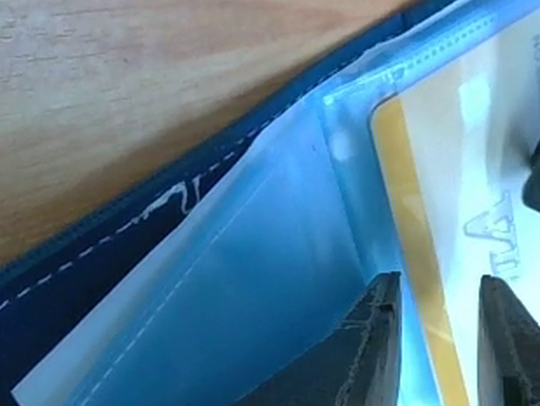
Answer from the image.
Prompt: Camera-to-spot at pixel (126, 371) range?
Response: 121 mm.

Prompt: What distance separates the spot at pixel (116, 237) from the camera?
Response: 117 mm.

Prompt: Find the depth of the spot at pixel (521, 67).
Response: 151 mm.

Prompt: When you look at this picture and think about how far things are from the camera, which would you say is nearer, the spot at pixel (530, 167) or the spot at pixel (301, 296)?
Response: The spot at pixel (301, 296).

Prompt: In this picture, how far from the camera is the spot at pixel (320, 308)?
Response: 139 mm.

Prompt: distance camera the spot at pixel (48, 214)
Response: 113 mm.

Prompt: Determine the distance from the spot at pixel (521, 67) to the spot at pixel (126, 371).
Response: 95 mm.

